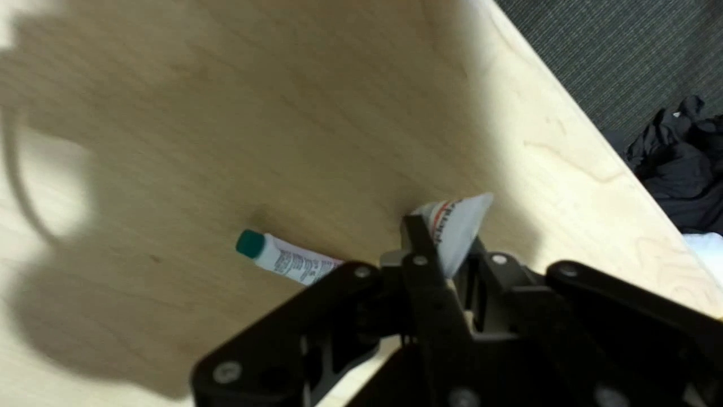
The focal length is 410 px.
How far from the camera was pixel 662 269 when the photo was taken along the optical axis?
0.826ft

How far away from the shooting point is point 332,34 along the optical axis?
0.161 meters

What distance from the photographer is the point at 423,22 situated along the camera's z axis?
164mm

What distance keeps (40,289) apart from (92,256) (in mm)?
33

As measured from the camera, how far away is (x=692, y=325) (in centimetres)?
9.8

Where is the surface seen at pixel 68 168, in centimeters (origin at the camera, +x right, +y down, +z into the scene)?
(-12.3, -1.5, 17.2)

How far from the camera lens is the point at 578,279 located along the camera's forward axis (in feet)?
0.385

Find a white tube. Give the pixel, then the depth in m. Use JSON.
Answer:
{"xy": [462, 229], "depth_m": 0.143}

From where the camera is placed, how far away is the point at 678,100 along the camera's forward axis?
1075mm

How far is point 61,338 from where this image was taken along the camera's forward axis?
21.5cm

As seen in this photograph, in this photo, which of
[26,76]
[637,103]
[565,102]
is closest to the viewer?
[26,76]

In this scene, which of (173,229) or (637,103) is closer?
(173,229)

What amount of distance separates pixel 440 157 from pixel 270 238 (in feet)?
0.289

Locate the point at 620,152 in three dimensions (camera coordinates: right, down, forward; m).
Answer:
(0.698, -0.140, 1.128)

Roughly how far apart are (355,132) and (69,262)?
14.6 centimetres

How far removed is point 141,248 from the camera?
19.6cm

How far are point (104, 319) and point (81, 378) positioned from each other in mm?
47

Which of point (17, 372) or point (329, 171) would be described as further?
point (17, 372)
